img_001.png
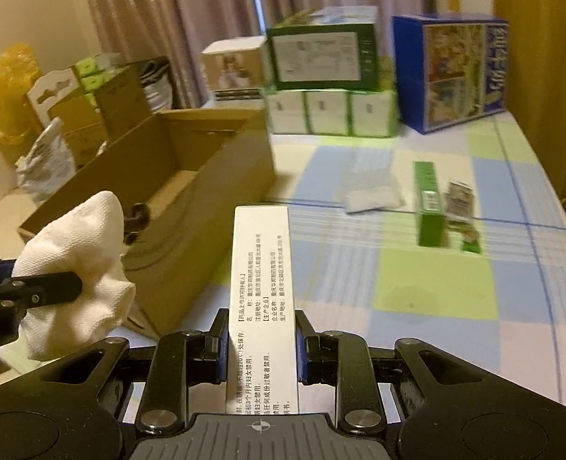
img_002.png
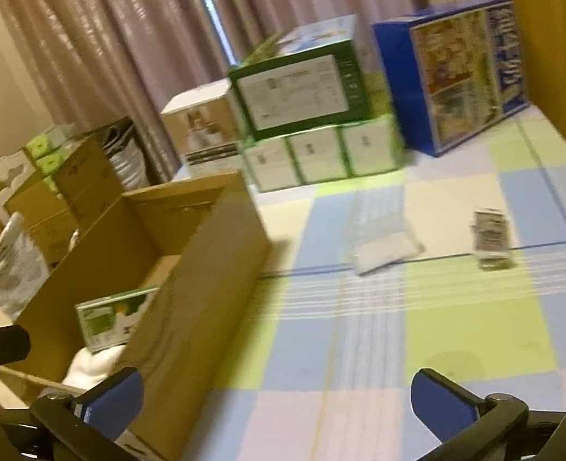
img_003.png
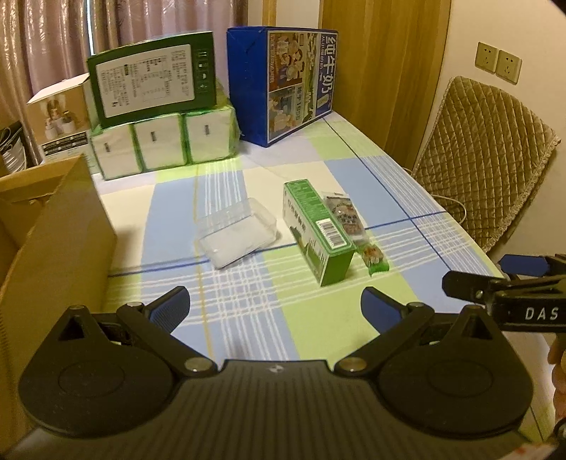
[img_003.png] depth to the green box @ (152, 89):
337 mm
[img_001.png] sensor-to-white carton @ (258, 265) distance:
136 mm
